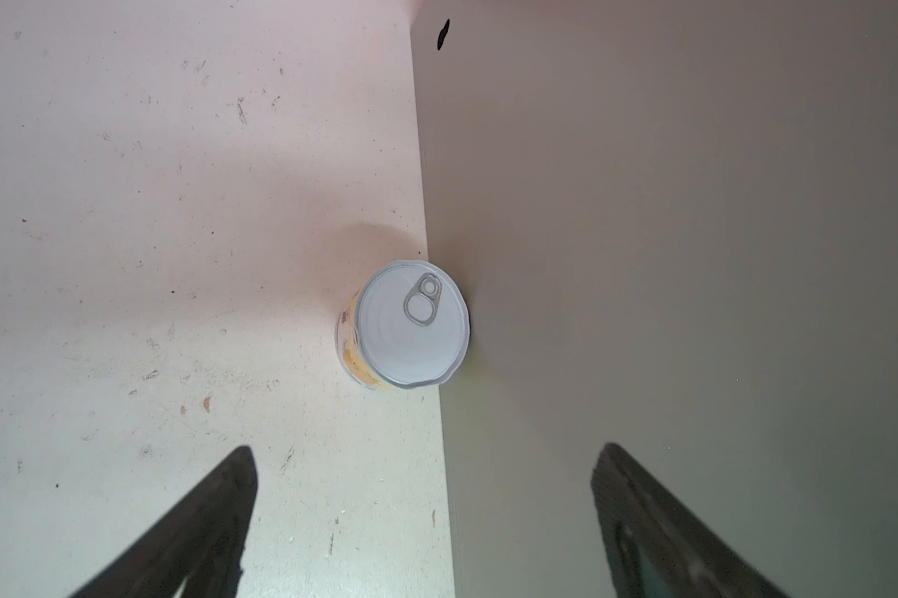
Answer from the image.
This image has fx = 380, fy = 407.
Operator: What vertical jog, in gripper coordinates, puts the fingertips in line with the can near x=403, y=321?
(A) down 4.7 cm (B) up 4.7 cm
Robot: (A)
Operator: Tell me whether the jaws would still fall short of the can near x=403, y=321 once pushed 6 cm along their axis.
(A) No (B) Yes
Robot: (B)
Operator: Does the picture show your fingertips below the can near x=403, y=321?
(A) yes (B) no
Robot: (A)
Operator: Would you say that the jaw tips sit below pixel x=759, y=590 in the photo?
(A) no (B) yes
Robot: (A)
